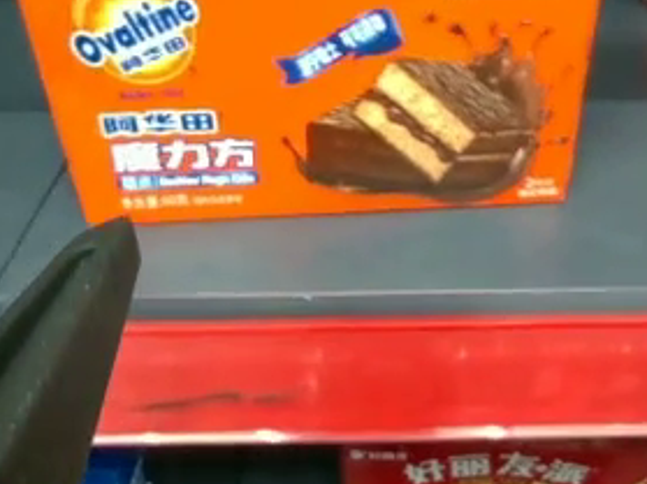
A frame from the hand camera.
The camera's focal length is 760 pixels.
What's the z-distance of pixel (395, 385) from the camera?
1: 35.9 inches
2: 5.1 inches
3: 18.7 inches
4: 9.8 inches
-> 4: 9.8 inches
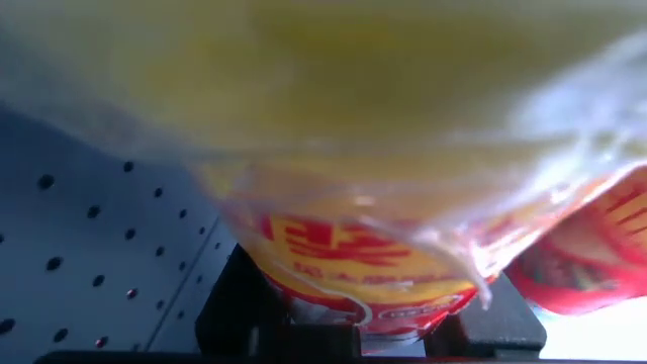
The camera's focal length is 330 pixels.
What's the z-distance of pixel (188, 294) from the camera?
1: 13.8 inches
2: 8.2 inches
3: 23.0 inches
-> 2: 8.2 inches
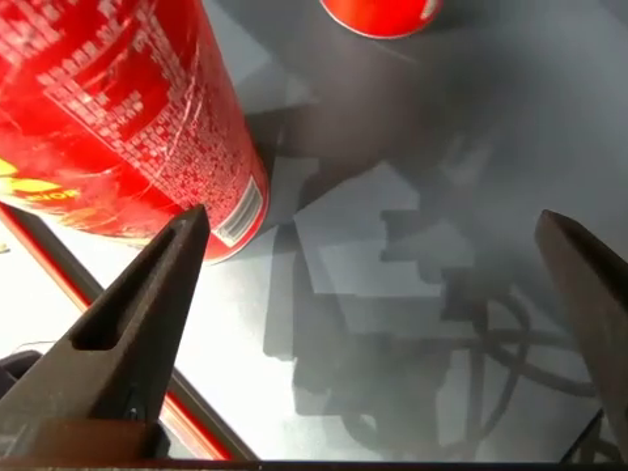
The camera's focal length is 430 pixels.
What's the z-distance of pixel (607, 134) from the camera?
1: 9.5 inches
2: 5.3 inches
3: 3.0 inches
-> 1: 9.5 inches
